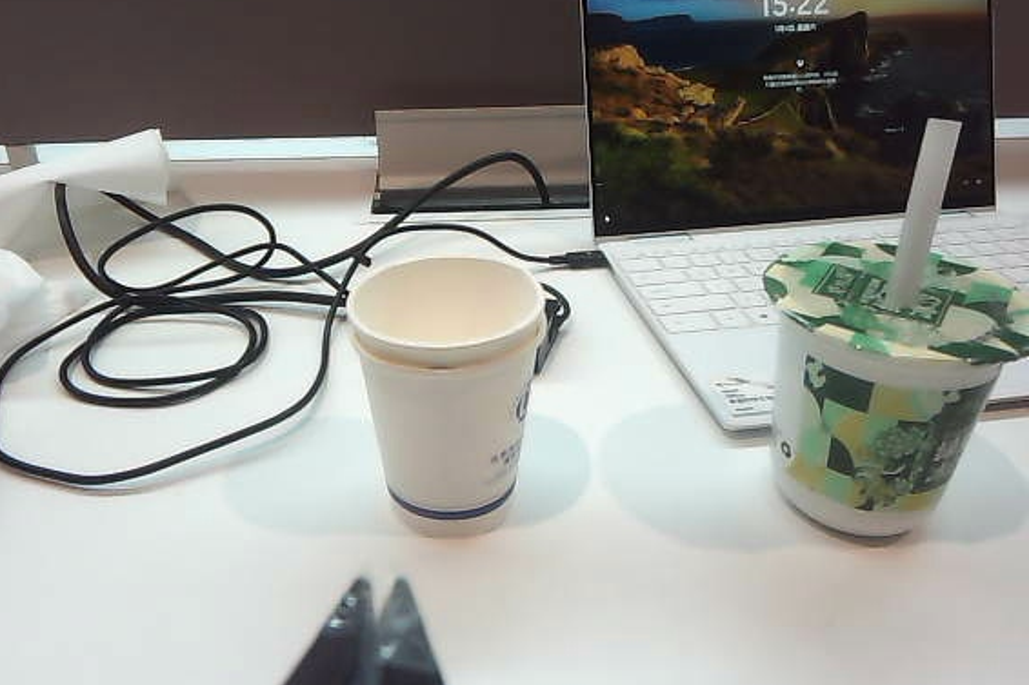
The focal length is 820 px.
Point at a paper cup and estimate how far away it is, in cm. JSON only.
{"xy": [449, 389], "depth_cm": 28.3}
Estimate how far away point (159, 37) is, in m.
0.684
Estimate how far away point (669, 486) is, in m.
0.351
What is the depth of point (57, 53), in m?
0.689
